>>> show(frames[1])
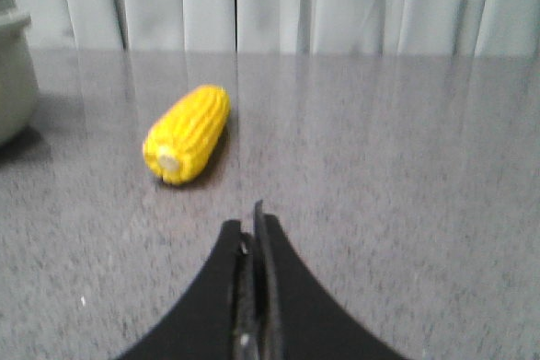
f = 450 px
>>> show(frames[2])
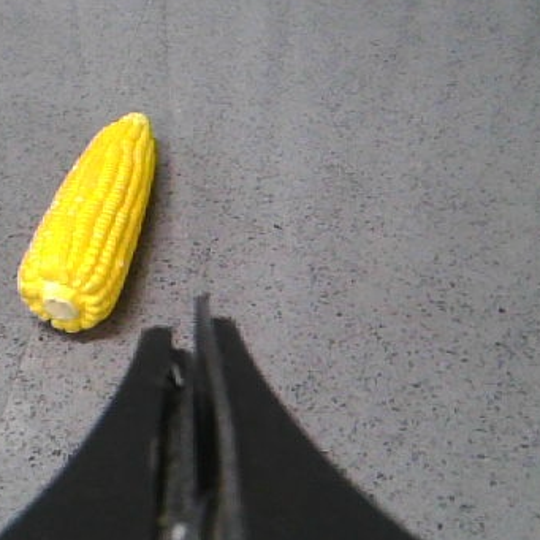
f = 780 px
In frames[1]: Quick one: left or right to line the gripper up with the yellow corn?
left

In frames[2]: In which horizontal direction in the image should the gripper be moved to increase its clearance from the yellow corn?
right

